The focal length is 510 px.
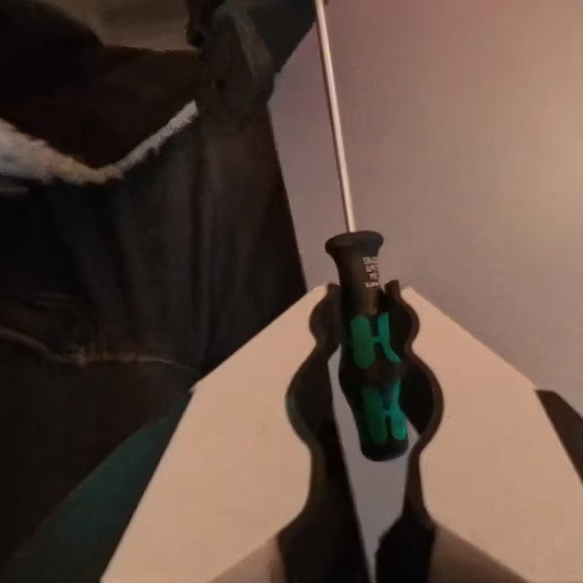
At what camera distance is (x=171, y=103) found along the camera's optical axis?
0.33m

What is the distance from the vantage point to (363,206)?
11.20 inches

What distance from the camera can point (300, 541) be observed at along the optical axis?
0.220 feet

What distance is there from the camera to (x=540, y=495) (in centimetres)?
6.7

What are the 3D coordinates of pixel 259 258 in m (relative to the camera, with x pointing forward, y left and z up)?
(0.307, 0.014, 0.017)

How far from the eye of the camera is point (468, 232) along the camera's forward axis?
267mm

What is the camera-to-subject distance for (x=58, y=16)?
349 millimetres

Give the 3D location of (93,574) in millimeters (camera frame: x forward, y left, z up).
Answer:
(66, 24, -36)

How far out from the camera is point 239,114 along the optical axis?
16.4 centimetres

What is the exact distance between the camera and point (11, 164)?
0.26 metres

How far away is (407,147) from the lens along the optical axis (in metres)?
0.29
